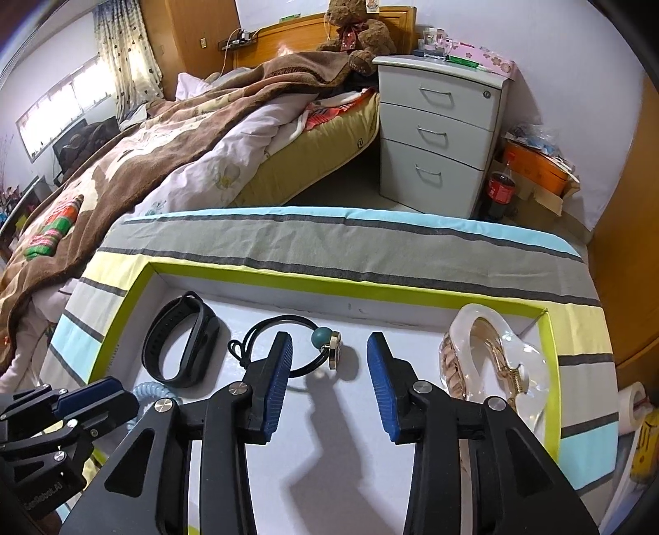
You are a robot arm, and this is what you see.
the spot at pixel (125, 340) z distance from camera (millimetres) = 139
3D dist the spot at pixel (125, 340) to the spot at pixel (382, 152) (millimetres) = 922
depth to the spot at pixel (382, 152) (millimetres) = 830
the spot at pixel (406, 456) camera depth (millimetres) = 101
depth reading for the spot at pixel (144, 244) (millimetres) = 227
